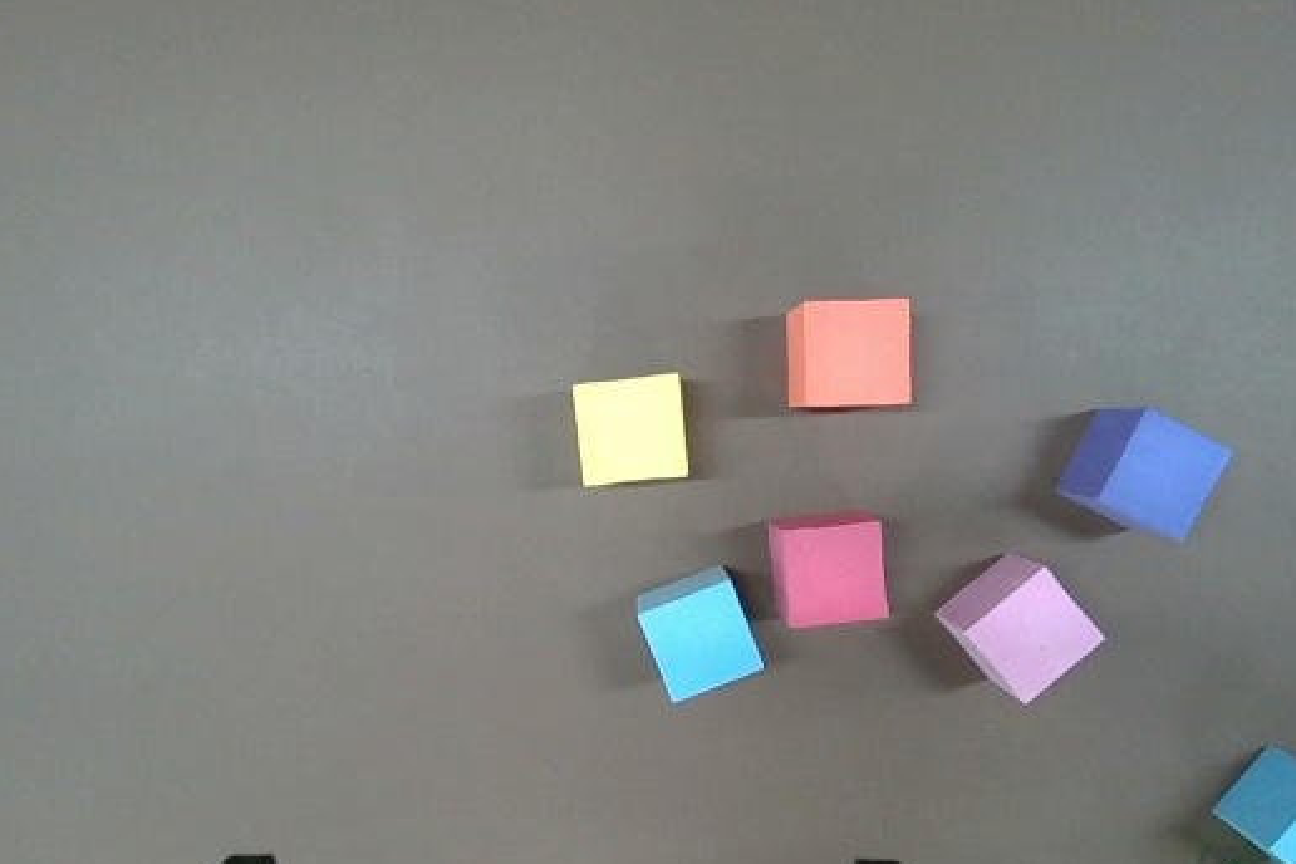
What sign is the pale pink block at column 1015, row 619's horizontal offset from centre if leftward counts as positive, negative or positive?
negative

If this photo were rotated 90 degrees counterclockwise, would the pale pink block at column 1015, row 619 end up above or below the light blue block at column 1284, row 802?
below

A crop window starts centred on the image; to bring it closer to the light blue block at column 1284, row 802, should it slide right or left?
right

